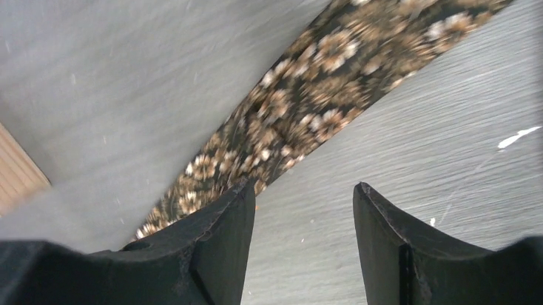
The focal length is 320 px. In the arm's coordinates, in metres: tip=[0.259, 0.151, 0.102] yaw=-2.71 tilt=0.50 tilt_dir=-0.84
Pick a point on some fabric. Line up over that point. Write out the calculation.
Fabric: at (402, 13)
Spot straight below the gripper: (324, 130)
Gap right in the picture ≈ 0.046 m
Gap up in the picture ≈ 0.077 m
Picture right, in the arm's axes = (cos(yaw), sin(yaw)) = (cos(-2.71), sin(-2.71)) = (-0.908, -0.418)
Picture up, in the arm's axes = (-sin(yaw), cos(yaw)) = (0.418, -0.908)
Move = gap right × picture right + gap up × picture up = 0.046 × (-0.908, -0.418) + 0.077 × (0.418, -0.908) = (-0.010, -0.089) m
Target = tip + move = (0.259, 0.151) + (-0.010, -0.089) = (0.249, 0.062) m
Distance to move = √((-0.010)² + (-0.089)²) = 0.090 m
Lined up to begin with (within 0.02 m)? 0.090 ≥ 0.02, so no
